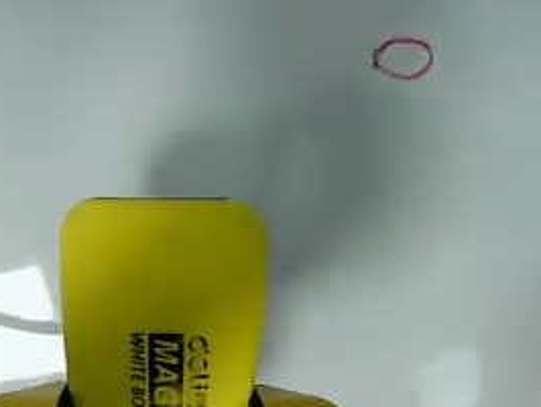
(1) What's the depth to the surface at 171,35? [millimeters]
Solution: 164 mm
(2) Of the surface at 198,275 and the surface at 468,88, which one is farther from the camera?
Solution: The surface at 468,88
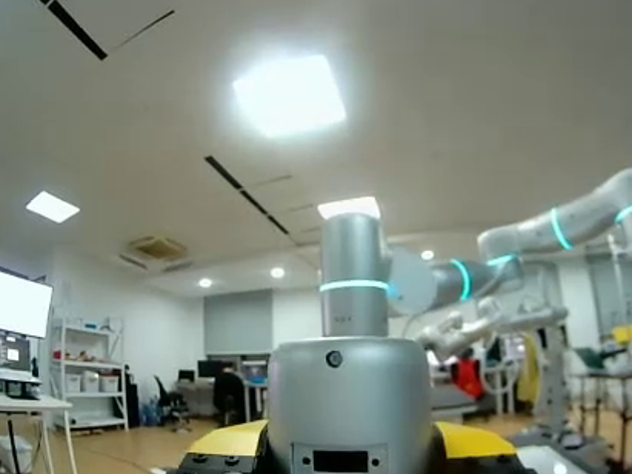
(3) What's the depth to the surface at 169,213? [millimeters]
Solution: 3331 mm
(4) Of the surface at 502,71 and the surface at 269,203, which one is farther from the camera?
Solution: The surface at 269,203
